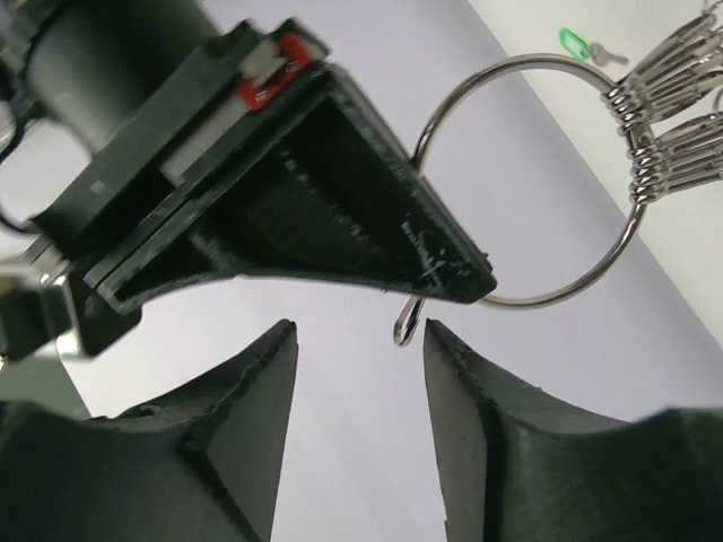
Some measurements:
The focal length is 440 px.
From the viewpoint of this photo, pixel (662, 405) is 63.8 cm away.
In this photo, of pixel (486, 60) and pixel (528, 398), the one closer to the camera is pixel (528, 398).
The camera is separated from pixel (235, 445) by 7.8 cm.
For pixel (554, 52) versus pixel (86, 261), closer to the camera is pixel (86, 261).
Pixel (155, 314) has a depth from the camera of 77.5 cm.
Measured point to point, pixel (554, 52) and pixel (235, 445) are 60.6 cm apart.
